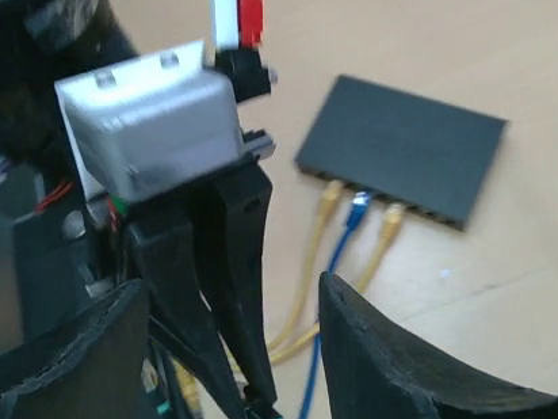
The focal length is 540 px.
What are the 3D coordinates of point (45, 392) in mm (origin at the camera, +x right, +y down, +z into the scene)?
(-32, 25, 70)

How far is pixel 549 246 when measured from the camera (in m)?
0.436

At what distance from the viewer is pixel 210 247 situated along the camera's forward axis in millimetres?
231

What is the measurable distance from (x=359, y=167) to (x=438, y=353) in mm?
387

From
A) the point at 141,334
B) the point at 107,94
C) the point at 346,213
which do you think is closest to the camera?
the point at 141,334

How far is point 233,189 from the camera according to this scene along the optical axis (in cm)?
20.9

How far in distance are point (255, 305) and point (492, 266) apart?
27.0 centimetres

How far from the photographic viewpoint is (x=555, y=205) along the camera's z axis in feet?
1.468

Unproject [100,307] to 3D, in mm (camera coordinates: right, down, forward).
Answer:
(-38, 21, 113)

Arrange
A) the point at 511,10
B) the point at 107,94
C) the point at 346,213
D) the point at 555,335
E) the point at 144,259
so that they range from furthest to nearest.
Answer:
the point at 511,10, the point at 346,213, the point at 555,335, the point at 144,259, the point at 107,94

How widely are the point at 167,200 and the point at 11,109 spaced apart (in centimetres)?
14.6

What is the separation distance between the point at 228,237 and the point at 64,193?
398 millimetres

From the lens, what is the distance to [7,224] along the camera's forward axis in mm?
562

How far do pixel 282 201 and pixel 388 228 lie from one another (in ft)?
0.333

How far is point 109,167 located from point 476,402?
121 millimetres

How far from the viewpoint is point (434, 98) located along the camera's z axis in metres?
0.508

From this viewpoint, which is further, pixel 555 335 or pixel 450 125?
pixel 450 125

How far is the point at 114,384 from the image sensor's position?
0.329 feet

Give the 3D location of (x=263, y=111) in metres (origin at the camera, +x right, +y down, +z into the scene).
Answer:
(-0.016, -0.099, 0.545)

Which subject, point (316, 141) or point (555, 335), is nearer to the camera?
point (555, 335)

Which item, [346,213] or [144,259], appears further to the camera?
[346,213]

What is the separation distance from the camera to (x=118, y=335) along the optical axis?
10.5 centimetres

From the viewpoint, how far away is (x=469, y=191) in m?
0.442
